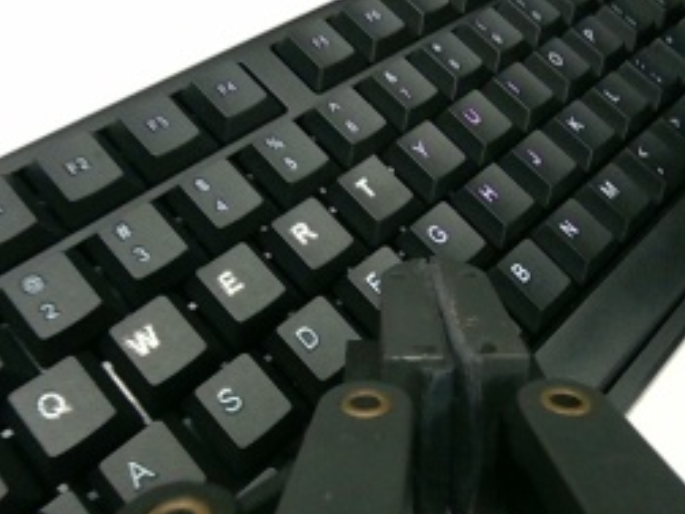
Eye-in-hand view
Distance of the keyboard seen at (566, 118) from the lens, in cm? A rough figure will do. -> Around 15cm.
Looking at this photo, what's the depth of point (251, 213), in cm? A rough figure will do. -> Around 12cm.
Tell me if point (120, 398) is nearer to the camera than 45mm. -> No.
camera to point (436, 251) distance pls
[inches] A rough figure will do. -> Around 5in.
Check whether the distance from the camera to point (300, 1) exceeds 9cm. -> Yes.
